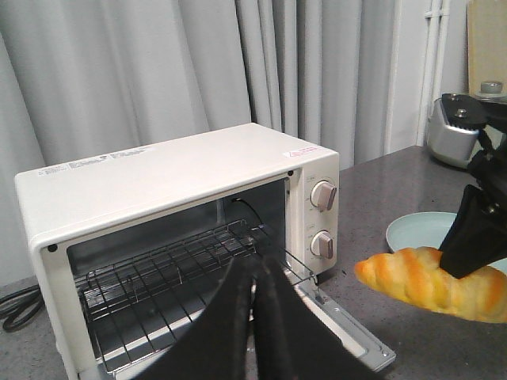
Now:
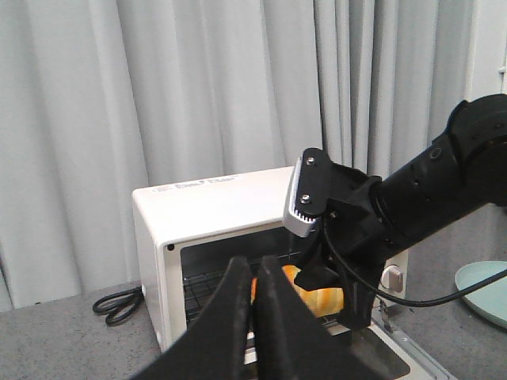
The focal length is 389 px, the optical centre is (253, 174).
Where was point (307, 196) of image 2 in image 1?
moved
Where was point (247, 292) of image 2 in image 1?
on the gripper
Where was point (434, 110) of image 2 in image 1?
[362, 59]
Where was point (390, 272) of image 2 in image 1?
[320, 239]
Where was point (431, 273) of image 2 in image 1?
[363, 230]
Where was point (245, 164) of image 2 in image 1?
[162, 130]
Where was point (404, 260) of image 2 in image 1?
[334, 221]
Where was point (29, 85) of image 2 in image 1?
out of view
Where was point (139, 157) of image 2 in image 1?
[26, 131]
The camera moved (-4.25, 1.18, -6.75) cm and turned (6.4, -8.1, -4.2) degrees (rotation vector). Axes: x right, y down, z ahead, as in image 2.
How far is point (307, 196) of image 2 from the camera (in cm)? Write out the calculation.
Match in image 1: it moved, so can't triangulate
Estimated depth ≈ 29.4 cm
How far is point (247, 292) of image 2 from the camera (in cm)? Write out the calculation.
Match in image 1: it moves with the camera, so can't triangulate
Estimated depth ≈ 8.9 cm
